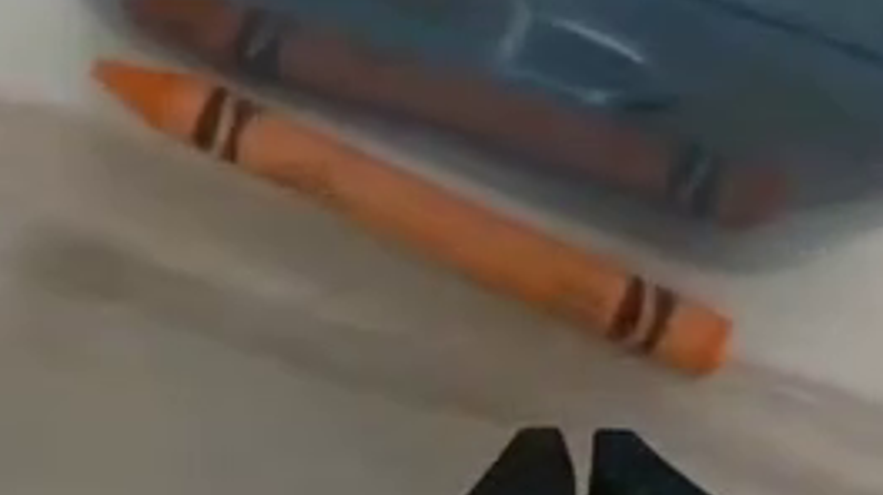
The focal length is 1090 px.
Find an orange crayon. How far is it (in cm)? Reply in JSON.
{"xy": [416, 215], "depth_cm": 14.8}
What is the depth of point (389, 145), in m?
0.153
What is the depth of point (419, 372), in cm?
14.8
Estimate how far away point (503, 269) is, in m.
0.147
